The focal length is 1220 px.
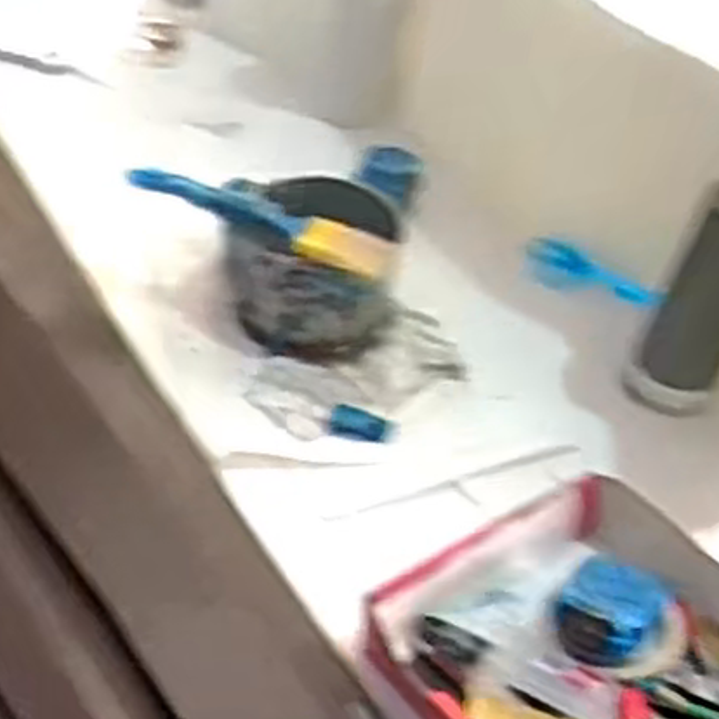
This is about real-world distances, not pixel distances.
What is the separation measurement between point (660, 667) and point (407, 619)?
18.5cm

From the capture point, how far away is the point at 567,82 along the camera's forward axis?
1182 millimetres

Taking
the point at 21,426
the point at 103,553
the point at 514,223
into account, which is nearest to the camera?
the point at 103,553

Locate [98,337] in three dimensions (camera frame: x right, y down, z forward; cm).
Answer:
(-21.2, -1.8, 98.7)

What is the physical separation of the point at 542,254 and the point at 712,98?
0.748ft

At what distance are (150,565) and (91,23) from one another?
0.78 meters

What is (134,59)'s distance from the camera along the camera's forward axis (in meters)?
1.39

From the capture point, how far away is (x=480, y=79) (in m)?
1.28

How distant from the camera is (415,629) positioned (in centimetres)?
80.3

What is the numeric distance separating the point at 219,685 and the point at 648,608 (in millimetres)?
281

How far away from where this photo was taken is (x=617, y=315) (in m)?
1.10

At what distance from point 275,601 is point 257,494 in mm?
99

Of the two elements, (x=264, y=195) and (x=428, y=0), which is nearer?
(x=264, y=195)

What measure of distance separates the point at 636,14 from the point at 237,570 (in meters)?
1.37

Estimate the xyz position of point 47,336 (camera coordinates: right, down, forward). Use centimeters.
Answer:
(-25.3, -2.0, 98.1)

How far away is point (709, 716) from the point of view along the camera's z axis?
0.81 metres

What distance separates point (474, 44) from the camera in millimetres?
1277

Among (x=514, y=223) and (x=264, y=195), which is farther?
(x=514, y=223)

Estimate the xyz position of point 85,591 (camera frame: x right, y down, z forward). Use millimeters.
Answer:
(-185, 156, 804)

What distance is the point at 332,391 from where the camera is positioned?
984 mm

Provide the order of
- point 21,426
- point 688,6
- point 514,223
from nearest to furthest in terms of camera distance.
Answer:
1. point 21,426
2. point 514,223
3. point 688,6

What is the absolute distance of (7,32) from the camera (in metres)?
1.38
